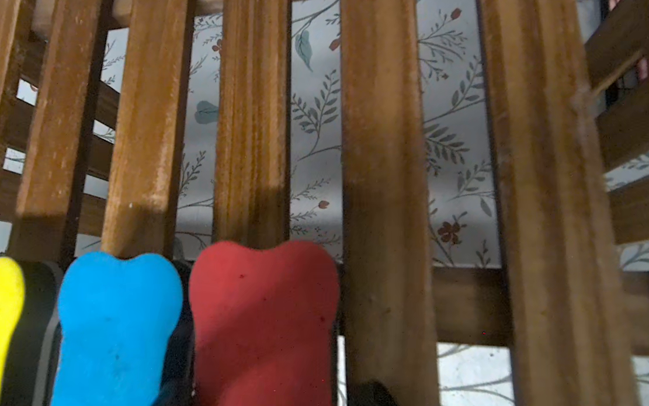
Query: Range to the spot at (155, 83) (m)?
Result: Roughly 0.134 m
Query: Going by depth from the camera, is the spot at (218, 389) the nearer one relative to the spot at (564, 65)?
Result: Yes
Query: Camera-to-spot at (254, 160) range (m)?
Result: Roughly 0.124 m
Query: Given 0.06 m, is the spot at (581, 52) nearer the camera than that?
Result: No
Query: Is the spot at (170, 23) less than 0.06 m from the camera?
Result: No
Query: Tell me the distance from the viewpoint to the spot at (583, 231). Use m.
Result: Roughly 0.108 m
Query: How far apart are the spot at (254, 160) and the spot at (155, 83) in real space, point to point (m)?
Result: Roughly 0.048 m
